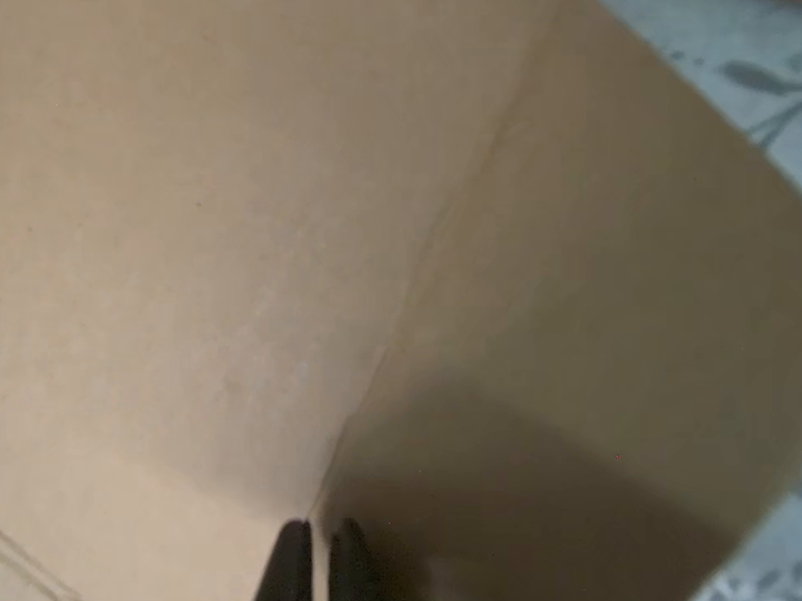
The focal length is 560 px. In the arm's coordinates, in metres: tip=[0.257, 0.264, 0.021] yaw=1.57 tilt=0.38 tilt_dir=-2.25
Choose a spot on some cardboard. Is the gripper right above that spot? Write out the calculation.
Cardboard: pixel (214, 182)
Spot straight below the gripper: (344, 514)
Offset right in the image ≈ -0.023 m
Offset up in the image ≈ 0.058 m
Image right, in the arm's axes = (cos(yaw), sin(yaw)) = (cos(1.57), sin(1.57)) = (0.001, 1.000)
Image up, in the arm's axes = (-sin(yaw), cos(yaw)) = (-1.000, 0.001)
Move = offset right * image right + offset up * image up = -0.023 * (0.001, 1.000) + 0.058 * (-1.000, 0.001) = (-0.058, -0.023) m
Target = tip + move = (0.257, 0.264) + (-0.058, -0.023) = (0.199, 0.241) m
Length of the move = sqrt((-0.058)^2 + (-0.023)^2) = 0.062 m
Lined up (within 0.02 m)? 0.062 >= 0.02, so no
